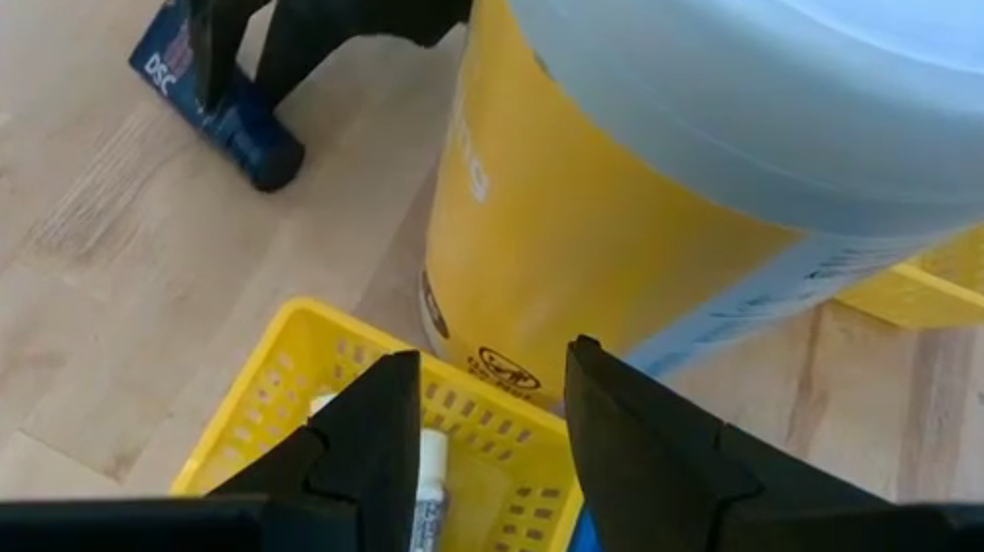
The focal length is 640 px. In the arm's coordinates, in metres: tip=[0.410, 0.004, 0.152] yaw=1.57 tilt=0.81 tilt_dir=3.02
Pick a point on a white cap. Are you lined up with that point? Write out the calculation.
White cap: at (434, 442)
Where the gripper would land if lowered vertically: (407, 475)
Error right in the image ~ 0.008 m
Error up in the image ~ 0.010 m
Image right, in the arm's axes = (cos(yaw), sin(yaw)) = (cos(1.57), sin(1.57)) = (0.001, 1.000)
Image up, in the arm's axes = (-sin(yaw), cos(yaw)) = (-1.000, 0.001)
Move = error right * image right + error up * image up = 0.008 * (0.001, 1.000) + 0.010 * (-1.000, 0.001) = (-0.010, 0.008) m
Target = tip + move = (0.410, 0.004) + (-0.010, 0.008) = (0.400, 0.012) m
Length of the move = sqrt((-0.010)**2 + 0.008**2) = 0.013 m
Lined up (within 0.02 m)? 0.013 < 0.02, so yes
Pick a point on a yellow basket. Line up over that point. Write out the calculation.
Yellow basket: at (513, 489)
Where the gripper would land if lowered vertically: (407, 475)
Error right in the image ~ 0.039 m
Error up in the image ~ -0.005 m
Image right, in the arm's axes = (cos(yaw), sin(yaw)) = (cos(1.57), sin(1.57)) = (0.001, 1.000)
Image up, in the arm's axes = (-sin(yaw), cos(yaw)) = (-1.000, 0.001)
Move = error right * image right + error up * image up = 0.039 * (0.001, 1.000) + (-0.005) * (-1.000, 0.001) = (0.005, 0.039) m
Target = tip + move = (0.410, 0.004) + (0.005, 0.039) = (0.415, 0.043) m
Length of the move = sqrt(0.005**2 + 0.039**2) = 0.039 m
Lined up before the move (within 0.02 m)? 0.039 >= 0.02, so no
